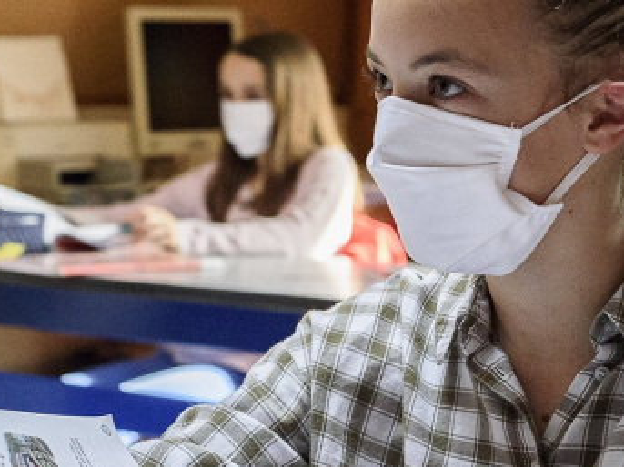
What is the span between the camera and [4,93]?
5080 millimetres

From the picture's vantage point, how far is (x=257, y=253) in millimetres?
3853

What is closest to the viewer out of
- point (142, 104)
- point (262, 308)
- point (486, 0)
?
point (486, 0)

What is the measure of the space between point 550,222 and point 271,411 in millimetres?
250

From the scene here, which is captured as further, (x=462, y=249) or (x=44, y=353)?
(x=44, y=353)

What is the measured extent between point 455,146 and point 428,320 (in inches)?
5.4

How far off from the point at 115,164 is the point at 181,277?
2051 millimetres

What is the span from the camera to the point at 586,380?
43.2 inches

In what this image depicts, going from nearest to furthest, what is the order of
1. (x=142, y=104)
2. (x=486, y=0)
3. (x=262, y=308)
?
(x=486, y=0)
(x=262, y=308)
(x=142, y=104)

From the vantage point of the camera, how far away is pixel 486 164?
1.15m

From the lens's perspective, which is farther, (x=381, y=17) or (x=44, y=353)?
(x=44, y=353)

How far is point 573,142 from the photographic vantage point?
1128 mm

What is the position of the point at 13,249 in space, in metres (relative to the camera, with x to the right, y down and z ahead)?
(-0.63, 0.03, 3.63)

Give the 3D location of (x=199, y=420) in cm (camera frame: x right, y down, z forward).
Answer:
(-8, 13, 123)

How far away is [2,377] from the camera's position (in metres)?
3.51

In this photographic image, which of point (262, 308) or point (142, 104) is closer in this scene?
point (262, 308)

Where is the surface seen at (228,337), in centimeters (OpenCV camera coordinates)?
(-15, 19, 321)

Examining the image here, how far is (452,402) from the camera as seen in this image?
1.17 m

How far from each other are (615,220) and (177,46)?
4523mm

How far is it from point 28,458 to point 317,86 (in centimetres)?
313

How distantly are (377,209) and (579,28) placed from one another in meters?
4.76

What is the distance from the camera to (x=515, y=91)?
1.12 meters

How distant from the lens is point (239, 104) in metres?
4.11
